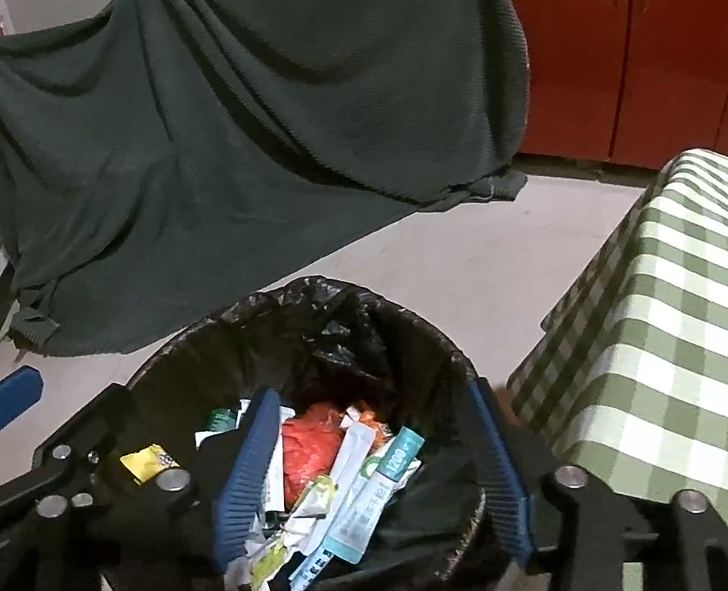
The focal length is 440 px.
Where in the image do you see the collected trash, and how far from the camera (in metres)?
(322, 484), 0.245 metres

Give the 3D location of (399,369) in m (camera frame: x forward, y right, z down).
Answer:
(0.264, 0.021, 0.045)

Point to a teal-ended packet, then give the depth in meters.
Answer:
(400, 449), 0.239 meters

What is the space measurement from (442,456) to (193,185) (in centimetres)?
117.0

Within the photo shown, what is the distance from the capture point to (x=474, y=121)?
106.1 centimetres

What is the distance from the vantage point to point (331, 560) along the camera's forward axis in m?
0.226

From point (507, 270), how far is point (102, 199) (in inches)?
43.28

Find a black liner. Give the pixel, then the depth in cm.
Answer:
(365,335), 26.9 cm

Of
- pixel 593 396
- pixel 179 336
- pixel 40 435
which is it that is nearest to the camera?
pixel 593 396

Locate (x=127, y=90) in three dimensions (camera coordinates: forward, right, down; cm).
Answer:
(105.8, -71.1, -60.8)

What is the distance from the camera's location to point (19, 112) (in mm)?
843

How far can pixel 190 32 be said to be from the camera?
1.009m

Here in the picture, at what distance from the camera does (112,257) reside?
3.628 feet

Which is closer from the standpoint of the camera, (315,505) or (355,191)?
(315,505)

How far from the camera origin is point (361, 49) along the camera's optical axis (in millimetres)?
983

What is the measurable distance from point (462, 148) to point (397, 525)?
1063mm

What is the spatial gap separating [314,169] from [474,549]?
47.15 inches

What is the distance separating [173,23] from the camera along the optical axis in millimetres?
1003

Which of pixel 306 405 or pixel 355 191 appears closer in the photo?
pixel 306 405

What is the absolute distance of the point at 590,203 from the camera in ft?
3.580
